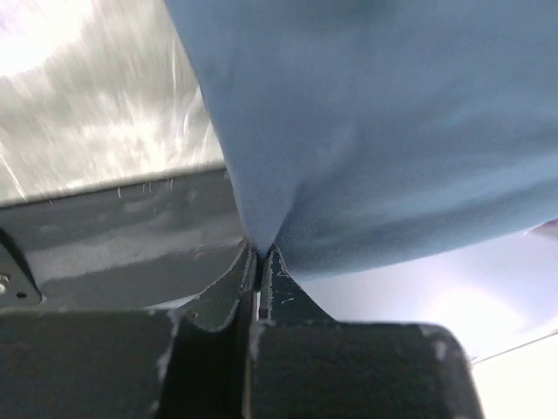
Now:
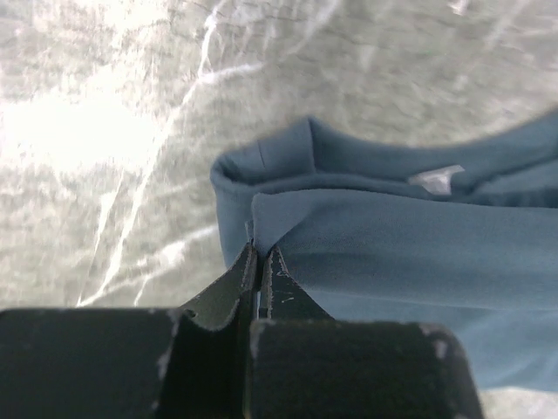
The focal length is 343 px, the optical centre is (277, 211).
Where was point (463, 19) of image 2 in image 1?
out of view
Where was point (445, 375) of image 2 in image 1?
on the gripper
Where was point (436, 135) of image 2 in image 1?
out of view
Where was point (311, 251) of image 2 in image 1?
moved
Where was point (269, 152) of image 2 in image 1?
out of view
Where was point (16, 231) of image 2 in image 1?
out of view
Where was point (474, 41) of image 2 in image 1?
out of view
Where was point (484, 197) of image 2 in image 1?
out of view
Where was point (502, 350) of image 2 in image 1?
out of view
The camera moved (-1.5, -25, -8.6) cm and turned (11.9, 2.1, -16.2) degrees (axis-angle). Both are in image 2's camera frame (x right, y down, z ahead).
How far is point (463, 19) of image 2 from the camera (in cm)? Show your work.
In image 1: out of view, so can't triangulate
Depth by eye ~ 15.7 cm
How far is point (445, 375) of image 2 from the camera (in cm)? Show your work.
In image 1: it moves with the camera, so can't triangulate
Depth by eye ~ 3.0 cm
